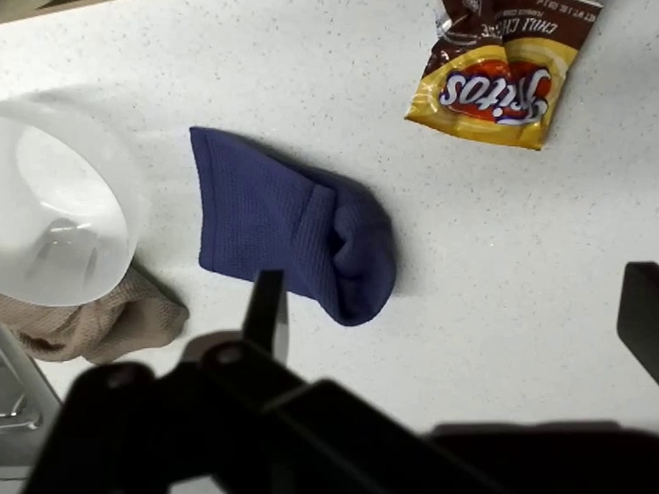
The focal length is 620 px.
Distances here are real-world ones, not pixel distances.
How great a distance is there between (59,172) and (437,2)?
0.389 metres

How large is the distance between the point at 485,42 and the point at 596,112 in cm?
11.7

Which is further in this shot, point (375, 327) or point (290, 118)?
point (375, 327)

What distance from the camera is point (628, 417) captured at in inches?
26.81

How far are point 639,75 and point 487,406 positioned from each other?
392 millimetres

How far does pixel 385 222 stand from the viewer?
56.8cm

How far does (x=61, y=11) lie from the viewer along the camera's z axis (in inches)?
20.38

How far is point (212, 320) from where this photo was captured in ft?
2.290

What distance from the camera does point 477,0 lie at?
0.419m

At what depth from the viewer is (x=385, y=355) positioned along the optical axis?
681 mm

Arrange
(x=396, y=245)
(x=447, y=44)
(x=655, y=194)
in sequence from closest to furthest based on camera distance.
(x=447, y=44)
(x=655, y=194)
(x=396, y=245)

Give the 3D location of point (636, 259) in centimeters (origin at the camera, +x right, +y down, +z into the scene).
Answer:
(27.7, 1.1, 56.1)

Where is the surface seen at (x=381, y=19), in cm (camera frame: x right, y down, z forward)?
(4.1, -17.7, 48.0)

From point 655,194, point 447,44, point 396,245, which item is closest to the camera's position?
point 447,44

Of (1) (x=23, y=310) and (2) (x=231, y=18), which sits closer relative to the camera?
(2) (x=231, y=18)

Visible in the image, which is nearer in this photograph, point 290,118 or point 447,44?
point 447,44

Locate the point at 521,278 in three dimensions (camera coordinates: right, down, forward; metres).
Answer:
(0.184, 0.030, 0.594)

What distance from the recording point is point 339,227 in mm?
534

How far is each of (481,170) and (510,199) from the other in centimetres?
4.0

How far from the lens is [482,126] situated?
0.484 m

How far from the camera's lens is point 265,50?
20.09 inches

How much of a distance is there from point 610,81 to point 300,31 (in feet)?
0.803

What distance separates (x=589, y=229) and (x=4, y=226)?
21.59 inches
